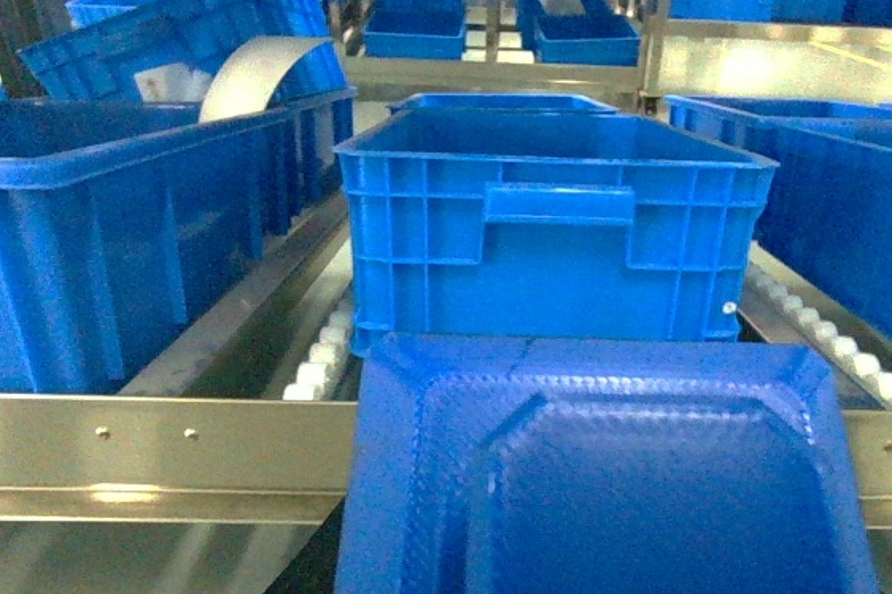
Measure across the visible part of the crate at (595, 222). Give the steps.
True span ≈ 29.3 cm
Edges: (352, 232), (755, 217)
Span in the image = √((755 - 352)² + (232 - 217)²) = 403 px
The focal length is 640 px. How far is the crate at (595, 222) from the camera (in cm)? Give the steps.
Distance from the camera = focal length × true span / span in the image = 640 × 29.3 / 403 = 46.5 cm
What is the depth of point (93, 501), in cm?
43.8
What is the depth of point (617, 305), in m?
0.489
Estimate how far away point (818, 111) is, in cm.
125.3
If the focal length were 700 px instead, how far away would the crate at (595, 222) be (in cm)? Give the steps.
Distance from the camera = focal length × true span / span in the image = 700 × 29.3 / 403 = 50.9 cm
